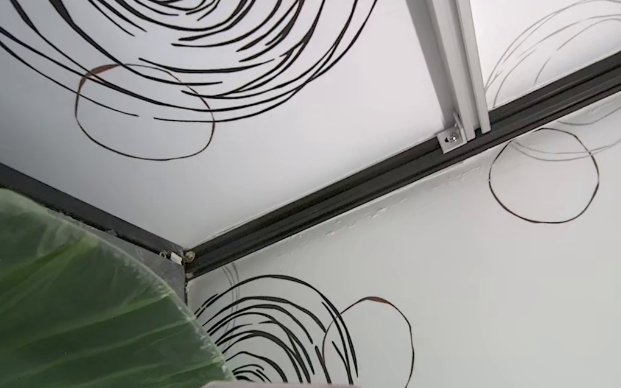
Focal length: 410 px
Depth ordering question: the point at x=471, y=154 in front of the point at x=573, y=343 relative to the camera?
no
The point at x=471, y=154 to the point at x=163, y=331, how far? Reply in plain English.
424 millimetres
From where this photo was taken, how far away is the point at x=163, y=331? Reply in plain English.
That's 175 millimetres.
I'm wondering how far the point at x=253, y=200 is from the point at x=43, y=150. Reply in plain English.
Approximately 220 millimetres.
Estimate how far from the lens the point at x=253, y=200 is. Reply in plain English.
Estimated at 555 millimetres.
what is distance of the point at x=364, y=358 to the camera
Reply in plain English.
461 millimetres.
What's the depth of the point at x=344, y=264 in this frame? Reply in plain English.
Approximately 528 millimetres.
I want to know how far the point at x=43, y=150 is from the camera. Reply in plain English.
The point at x=43, y=150 sits about 436 millimetres away.
